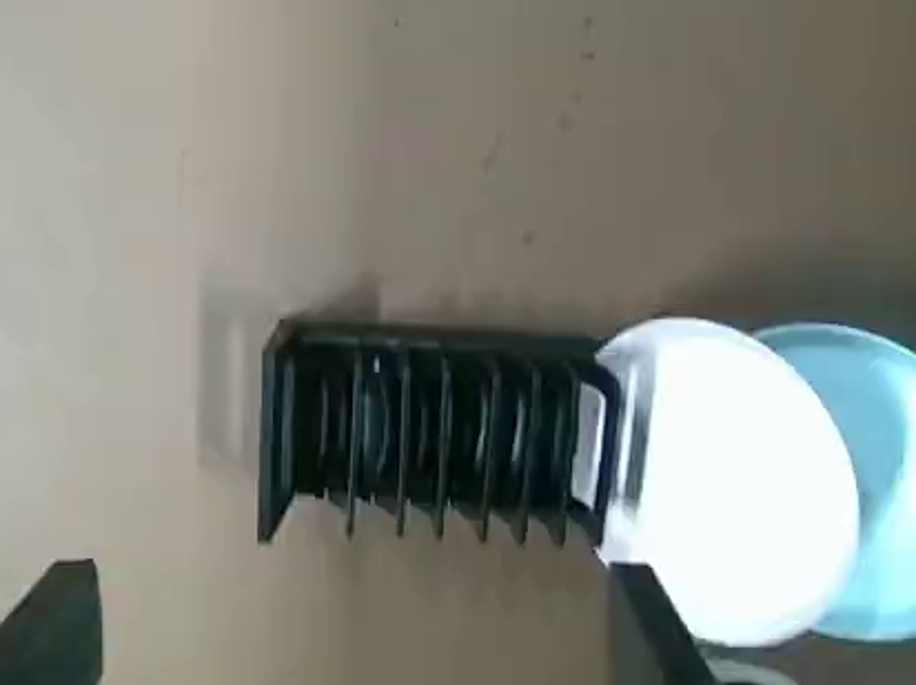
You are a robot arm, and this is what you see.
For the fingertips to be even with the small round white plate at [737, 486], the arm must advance 34.2 cm.
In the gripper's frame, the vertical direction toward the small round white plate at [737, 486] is down.
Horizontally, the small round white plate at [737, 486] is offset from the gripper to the right.
